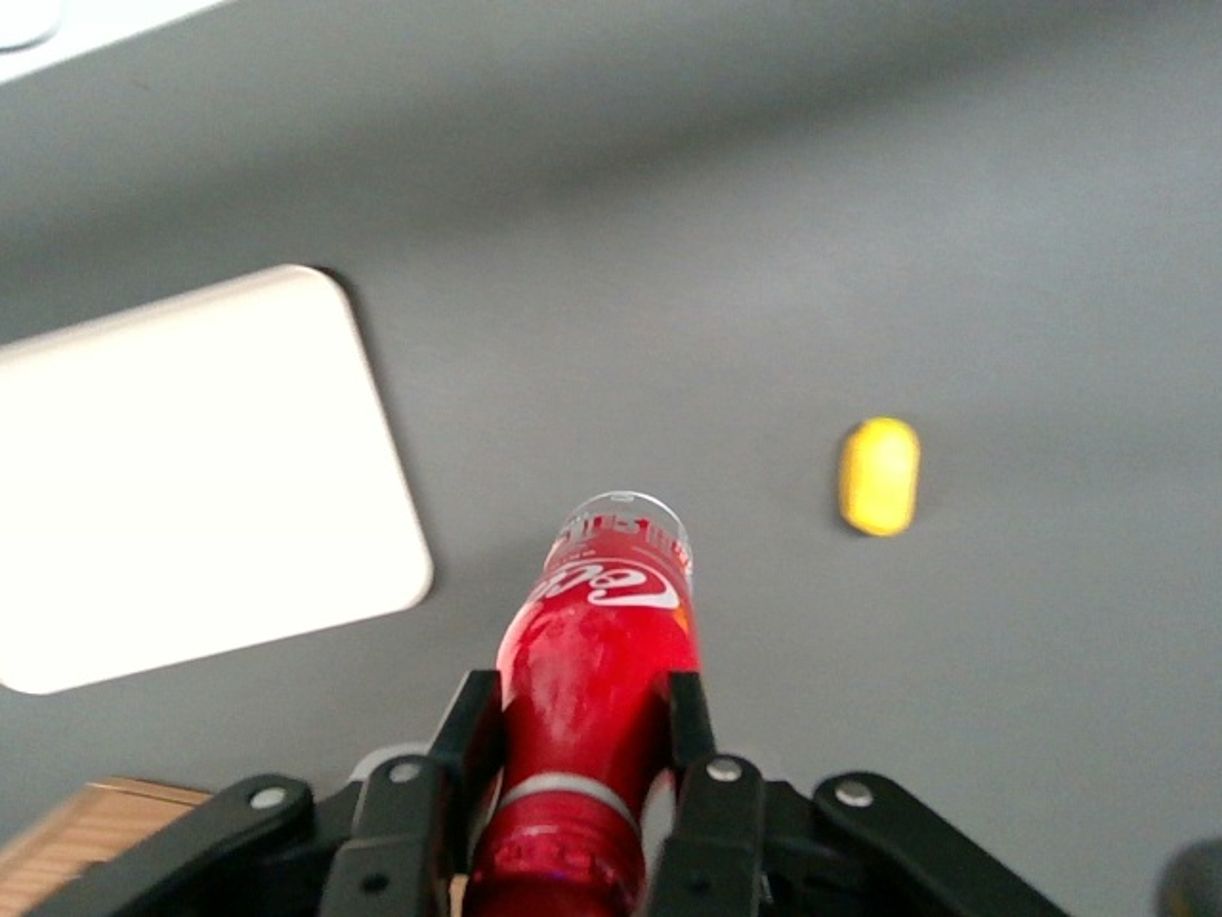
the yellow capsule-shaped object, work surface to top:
48mm.
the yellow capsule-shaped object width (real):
49mm.
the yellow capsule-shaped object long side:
80mm.
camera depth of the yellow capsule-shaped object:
493mm.
